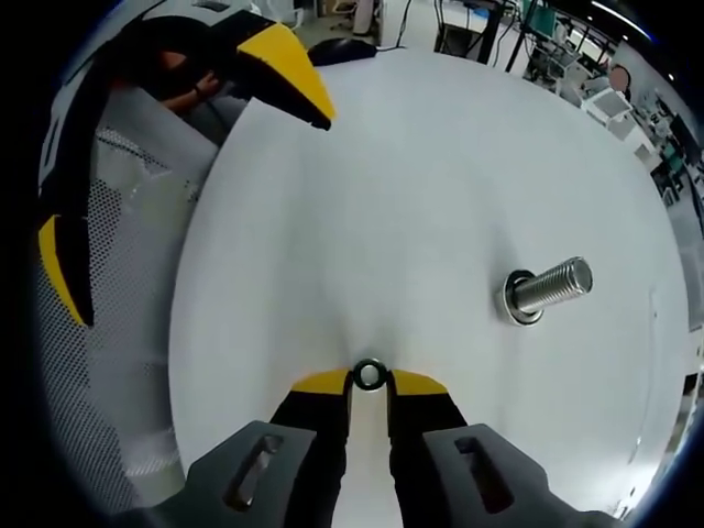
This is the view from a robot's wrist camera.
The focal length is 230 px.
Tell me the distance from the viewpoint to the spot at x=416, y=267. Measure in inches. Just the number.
5.5
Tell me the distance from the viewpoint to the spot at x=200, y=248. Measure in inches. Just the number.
5.7
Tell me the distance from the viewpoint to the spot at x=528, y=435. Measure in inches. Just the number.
3.9
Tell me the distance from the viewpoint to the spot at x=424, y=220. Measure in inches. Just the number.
5.9
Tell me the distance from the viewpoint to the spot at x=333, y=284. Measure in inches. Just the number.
5.4
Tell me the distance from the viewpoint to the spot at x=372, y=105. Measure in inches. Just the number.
7.6
